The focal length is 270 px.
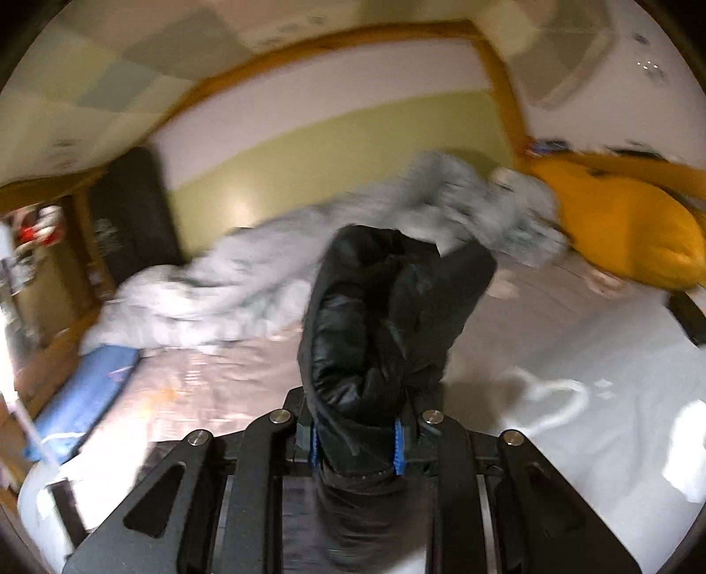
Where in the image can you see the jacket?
(383,318)

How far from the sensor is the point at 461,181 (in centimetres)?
81.2

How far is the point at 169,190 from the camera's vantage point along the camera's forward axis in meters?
0.899

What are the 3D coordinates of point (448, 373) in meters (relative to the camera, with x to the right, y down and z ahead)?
(0.143, 0.114, 0.372)

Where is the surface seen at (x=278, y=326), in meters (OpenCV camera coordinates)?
(-0.186, 0.078, 0.676)

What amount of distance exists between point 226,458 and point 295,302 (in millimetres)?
607

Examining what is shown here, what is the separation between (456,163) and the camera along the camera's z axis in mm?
803

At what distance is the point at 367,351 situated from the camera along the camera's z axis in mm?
90

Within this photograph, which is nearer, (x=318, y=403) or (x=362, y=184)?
(x=318, y=403)

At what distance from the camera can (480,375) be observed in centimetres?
34.1

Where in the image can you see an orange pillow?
[617,230]

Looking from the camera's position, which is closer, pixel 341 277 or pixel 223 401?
pixel 341 277

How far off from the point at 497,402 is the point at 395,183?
635mm

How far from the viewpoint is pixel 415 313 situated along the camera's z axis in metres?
0.104

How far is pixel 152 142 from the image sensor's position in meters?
0.798

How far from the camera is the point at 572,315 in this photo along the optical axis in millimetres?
354

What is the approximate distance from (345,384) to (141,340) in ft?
3.263

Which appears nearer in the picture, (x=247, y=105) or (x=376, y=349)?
(x=376, y=349)

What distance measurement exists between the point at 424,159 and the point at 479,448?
0.877 meters
